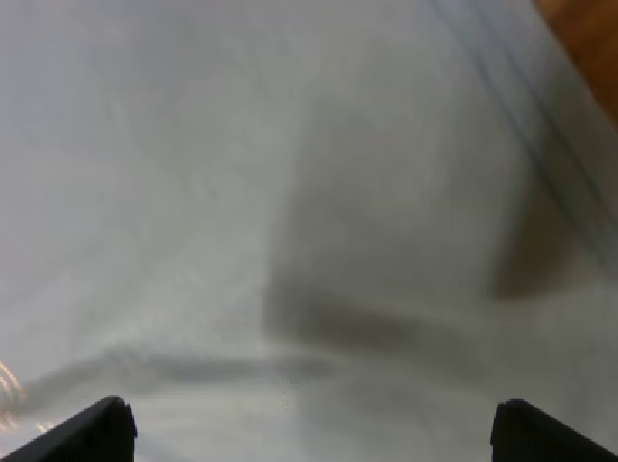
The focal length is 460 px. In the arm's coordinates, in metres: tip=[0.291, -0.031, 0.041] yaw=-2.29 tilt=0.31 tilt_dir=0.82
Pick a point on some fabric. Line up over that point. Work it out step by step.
Fabric: at (274, 215)
Going straight down, the gripper lands at: (364, 304)
Error right in the picture ≈ -0.028 m
Error up in the picture ≈ 0.025 m
Picture right, in the arm's axes = (cos(yaw), sin(yaw)) = (cos(-2.29), sin(-2.29)) = (-0.659, -0.752)
Picture up, in the arm's axes = (-sin(yaw), cos(yaw)) = (0.752, -0.659)
Move = error right × picture right + error up × picture up = -0.028 × (-0.659, -0.752) + 0.025 × (0.752, -0.659) = (0.037, 0.005) m
New position = tip + move = (0.291, -0.031) + (0.037, 0.005) = (0.328, -0.026) m
Length of the move = √(0.037² + 0.005²) = 0.037 m
Lined up before the move (within 0.02 m)? 0.037 ≥ 0.02, so no
